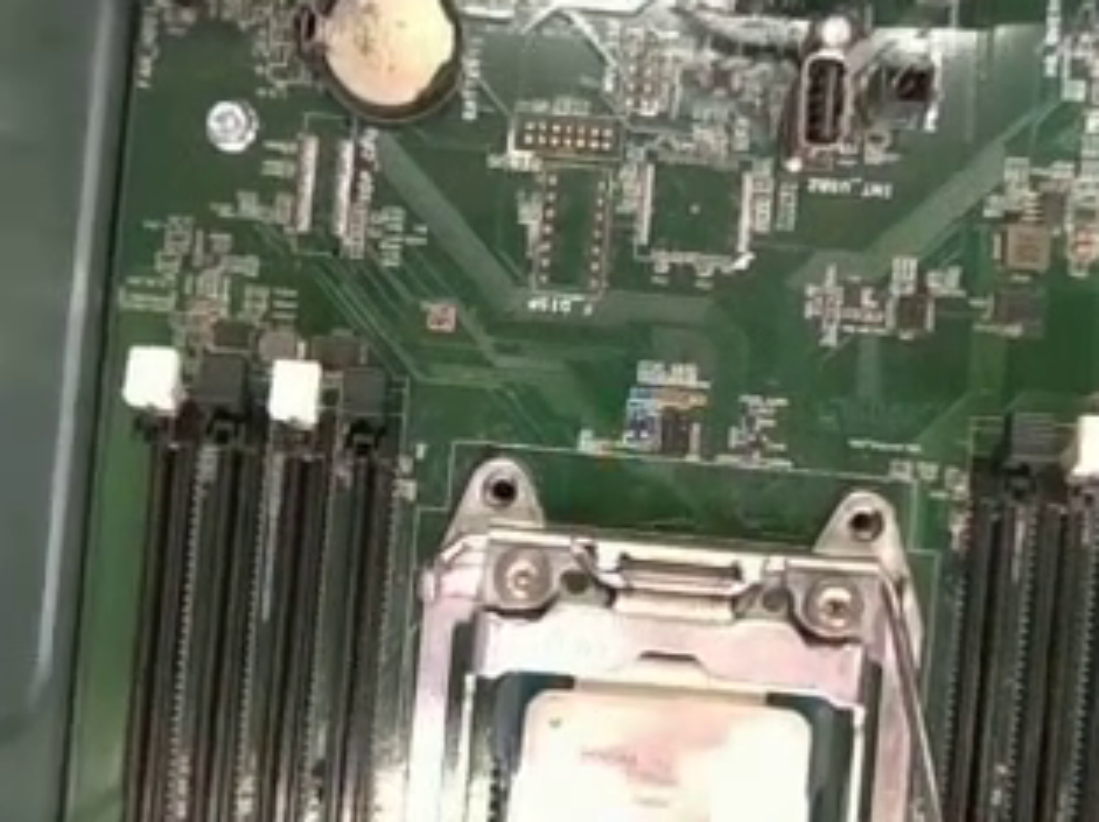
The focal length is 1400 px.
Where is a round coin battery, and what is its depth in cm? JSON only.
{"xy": [393, 40], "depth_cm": 20.7}
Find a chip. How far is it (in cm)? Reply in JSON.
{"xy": [652, 788], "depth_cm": 20.4}
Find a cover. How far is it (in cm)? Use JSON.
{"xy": [670, 571], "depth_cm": 20.6}
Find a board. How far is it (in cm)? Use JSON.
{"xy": [635, 285], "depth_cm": 21.3}
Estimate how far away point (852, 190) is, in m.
0.213
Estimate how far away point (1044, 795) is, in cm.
20.9
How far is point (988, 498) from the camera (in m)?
0.210
